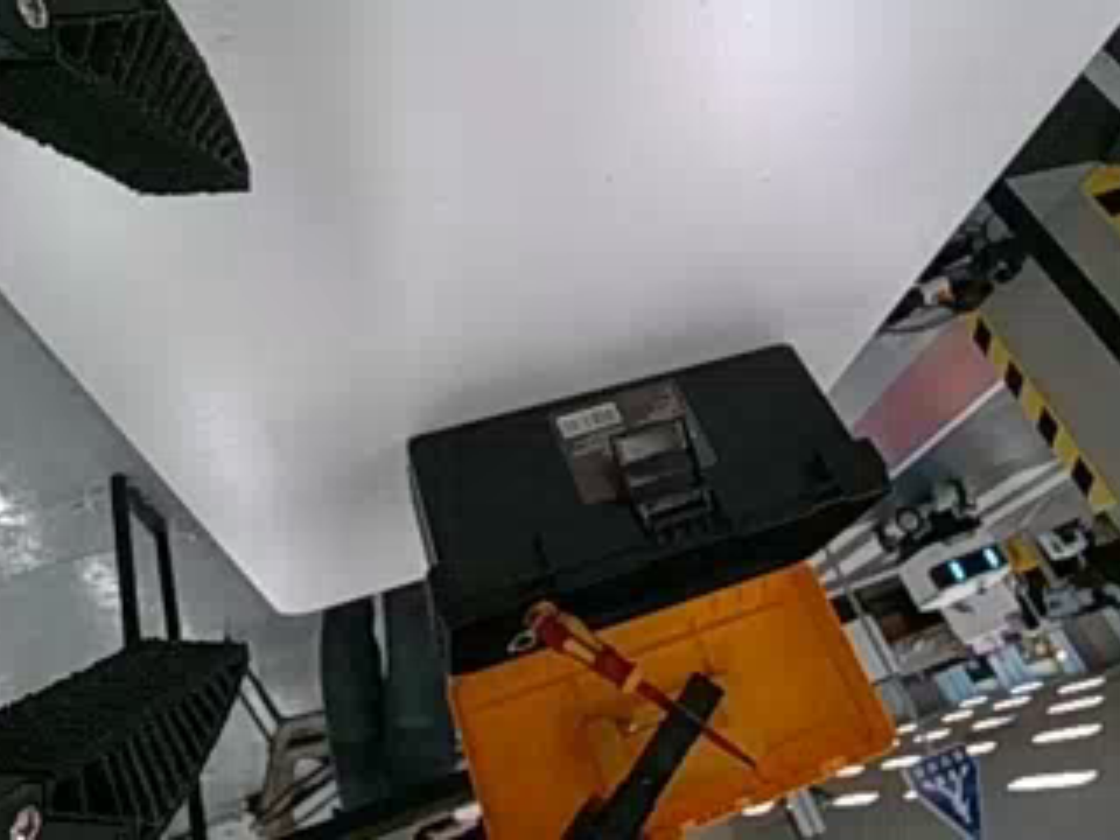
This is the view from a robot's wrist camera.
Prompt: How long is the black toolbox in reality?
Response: 13.3 inches

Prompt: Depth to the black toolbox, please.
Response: 21.4 inches

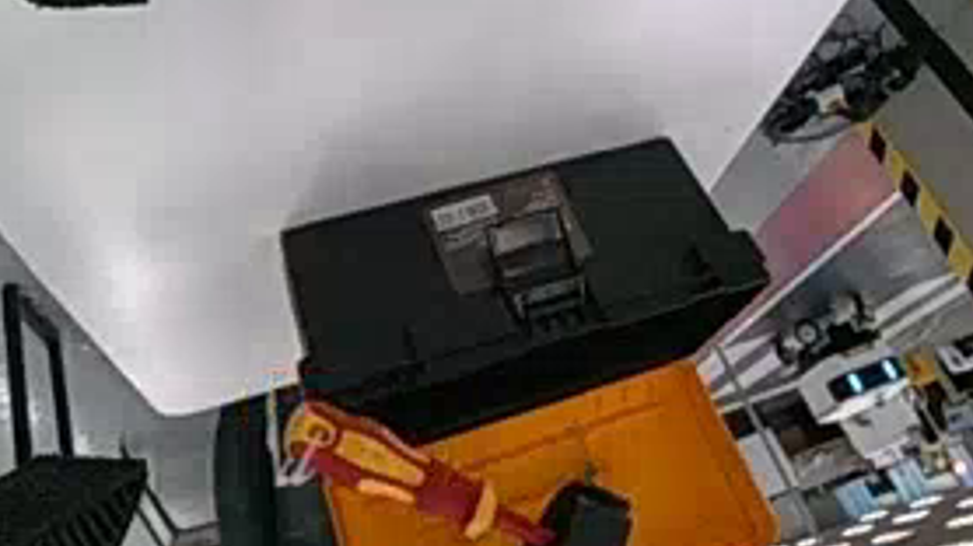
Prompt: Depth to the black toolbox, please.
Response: 21.1 inches

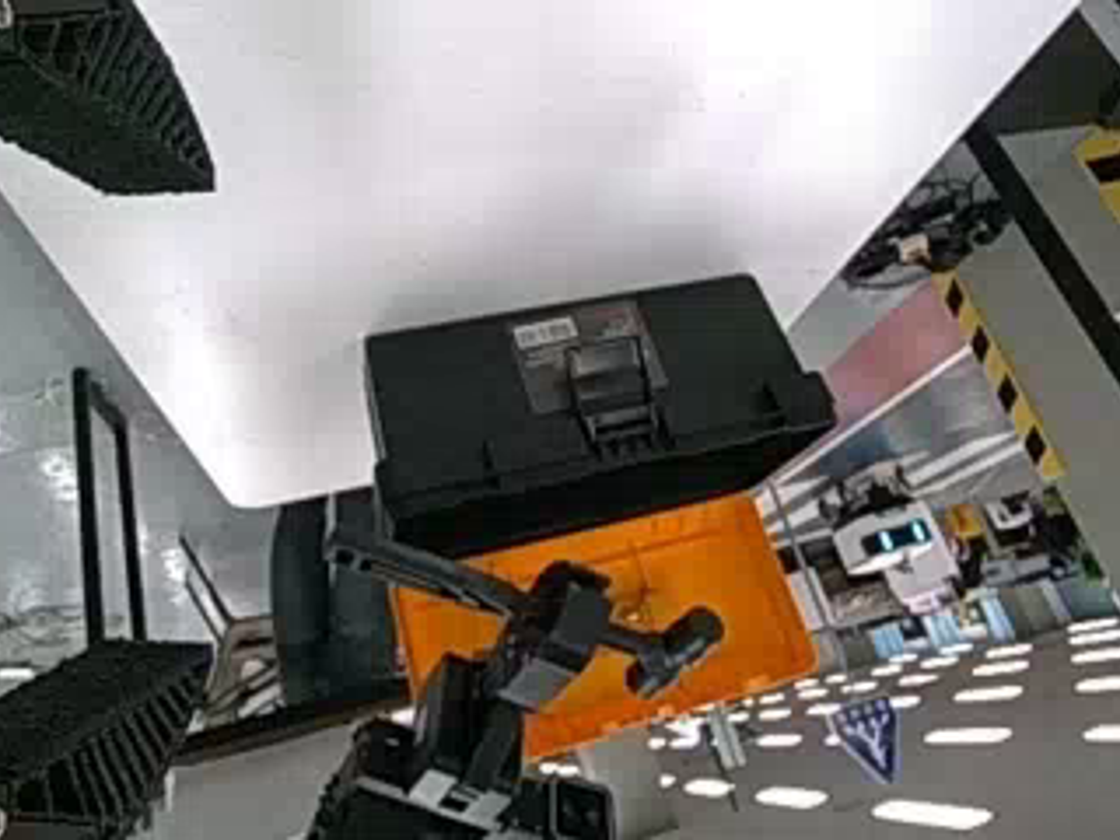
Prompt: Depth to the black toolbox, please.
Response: 21.5 inches

